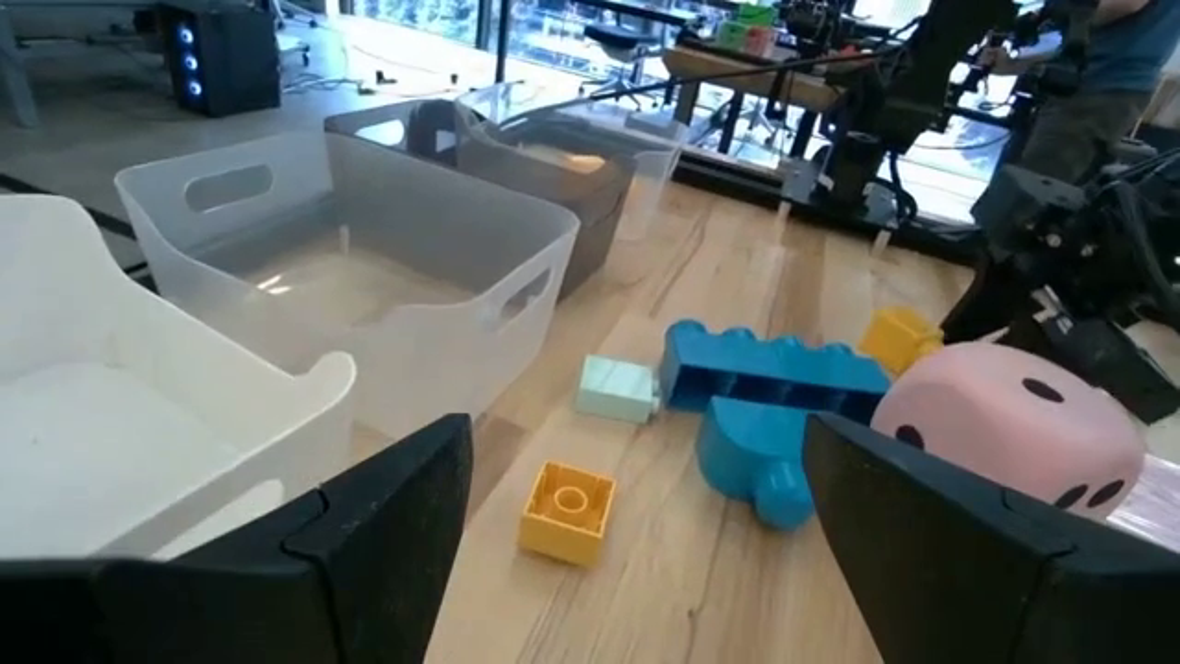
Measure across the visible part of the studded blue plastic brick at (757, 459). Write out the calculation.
Physical span ≈ 4.9 cm
Edge pixels: (751, 504), (765, 404)
Span in pixels = sqrt((765 - 751)^2 + (504 - 404)^2) = 101 px
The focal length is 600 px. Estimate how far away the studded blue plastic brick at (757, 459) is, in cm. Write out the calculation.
Depth = focal length * physical span / span in pixels = 600 * 4.9 / 101 = 29.1 cm
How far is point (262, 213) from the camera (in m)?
0.362
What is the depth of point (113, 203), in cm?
222.0
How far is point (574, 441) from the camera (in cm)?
30.3
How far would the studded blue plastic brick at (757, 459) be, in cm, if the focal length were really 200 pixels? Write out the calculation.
Depth = focal length * physical span / span in pixels = 200 * 4.9 / 101 = 9.7 cm
